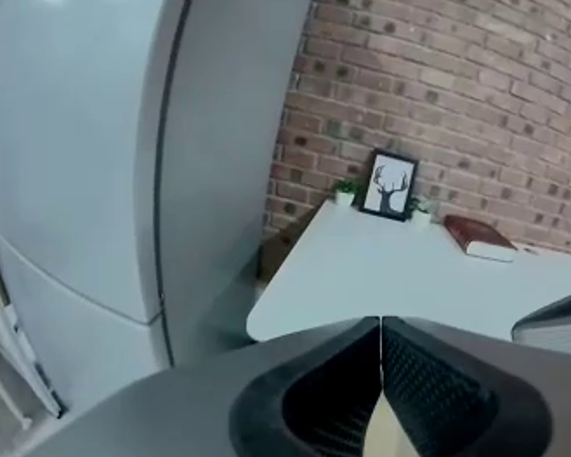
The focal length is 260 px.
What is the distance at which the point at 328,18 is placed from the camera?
0.658 m

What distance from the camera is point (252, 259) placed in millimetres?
891

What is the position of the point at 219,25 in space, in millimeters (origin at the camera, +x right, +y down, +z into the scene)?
(-116, -287, 334)

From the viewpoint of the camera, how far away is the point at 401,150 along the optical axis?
73.4 centimetres

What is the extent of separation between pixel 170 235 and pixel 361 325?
1.237ft

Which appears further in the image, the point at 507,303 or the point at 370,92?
the point at 370,92

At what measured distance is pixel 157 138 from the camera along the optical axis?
31.9 centimetres

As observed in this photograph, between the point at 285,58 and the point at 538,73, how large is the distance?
32.01 inches

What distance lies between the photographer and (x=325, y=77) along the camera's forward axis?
72.8 centimetres

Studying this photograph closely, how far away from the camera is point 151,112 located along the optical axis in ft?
0.944

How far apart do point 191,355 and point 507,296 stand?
675 mm

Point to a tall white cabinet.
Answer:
(85,98)

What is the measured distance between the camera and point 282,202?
91.7 cm

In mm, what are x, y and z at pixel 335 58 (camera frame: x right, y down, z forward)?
(125, -518, 697)

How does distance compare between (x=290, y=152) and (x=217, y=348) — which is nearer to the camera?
(x=217, y=348)

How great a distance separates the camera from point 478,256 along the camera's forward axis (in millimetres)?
570

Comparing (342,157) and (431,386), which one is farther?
(342,157)

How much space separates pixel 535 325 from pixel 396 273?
33.6cm
